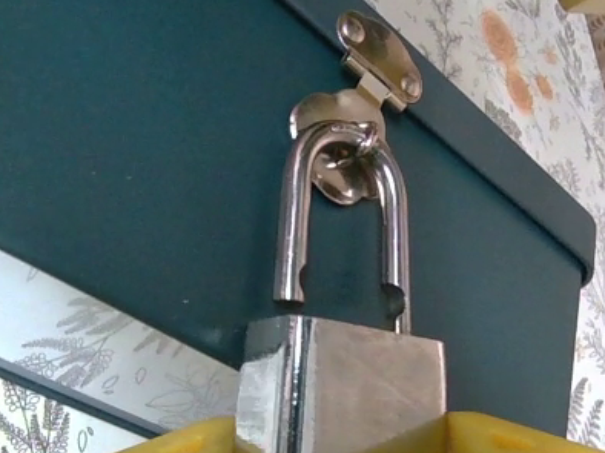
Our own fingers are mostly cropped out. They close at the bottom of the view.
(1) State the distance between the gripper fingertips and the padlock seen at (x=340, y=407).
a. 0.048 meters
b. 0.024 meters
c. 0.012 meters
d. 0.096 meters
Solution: c.
